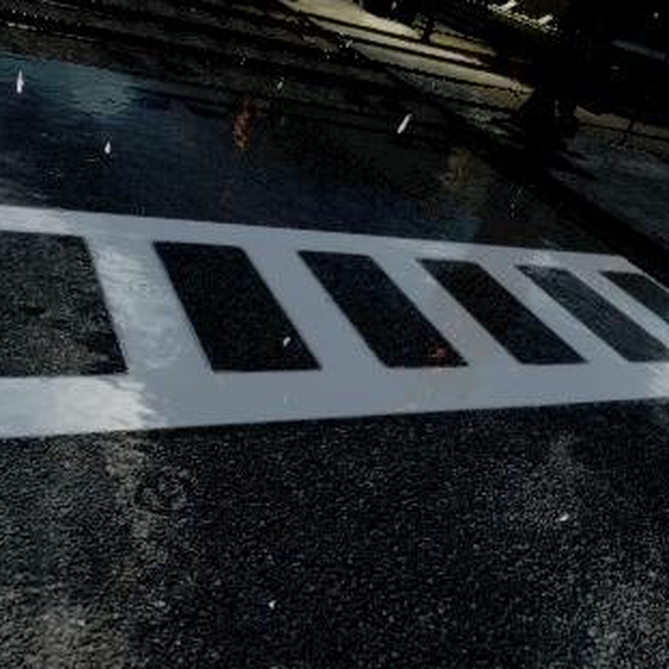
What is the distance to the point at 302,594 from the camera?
3308 mm

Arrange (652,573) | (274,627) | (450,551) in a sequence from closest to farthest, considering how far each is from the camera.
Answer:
(274,627)
(450,551)
(652,573)

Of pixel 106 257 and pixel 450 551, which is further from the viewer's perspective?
pixel 106 257

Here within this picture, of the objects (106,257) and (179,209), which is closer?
(106,257)

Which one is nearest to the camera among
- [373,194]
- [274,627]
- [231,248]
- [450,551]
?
[274,627]

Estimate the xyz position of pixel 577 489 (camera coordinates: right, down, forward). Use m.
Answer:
(1.64, 1.06, 4.74)

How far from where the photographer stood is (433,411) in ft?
16.4

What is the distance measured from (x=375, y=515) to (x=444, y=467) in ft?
2.49

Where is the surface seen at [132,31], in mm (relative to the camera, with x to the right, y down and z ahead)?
(-3559, -5284, 12045)

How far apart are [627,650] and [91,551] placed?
110 inches

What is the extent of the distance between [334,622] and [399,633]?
0.33 metres

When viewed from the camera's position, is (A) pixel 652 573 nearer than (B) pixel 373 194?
Yes

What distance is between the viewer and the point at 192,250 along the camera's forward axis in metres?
6.00

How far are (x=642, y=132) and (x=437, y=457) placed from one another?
16.1 meters

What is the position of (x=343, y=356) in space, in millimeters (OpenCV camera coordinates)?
(54, 170, 5276)

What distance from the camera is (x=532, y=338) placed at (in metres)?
6.54

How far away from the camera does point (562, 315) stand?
724 cm

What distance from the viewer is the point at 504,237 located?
346 inches

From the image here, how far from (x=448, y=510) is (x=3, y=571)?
97.1 inches

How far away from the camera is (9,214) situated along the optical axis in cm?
557

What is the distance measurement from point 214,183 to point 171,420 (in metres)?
4.01

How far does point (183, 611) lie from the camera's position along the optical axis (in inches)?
119

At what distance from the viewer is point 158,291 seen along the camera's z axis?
5.26m
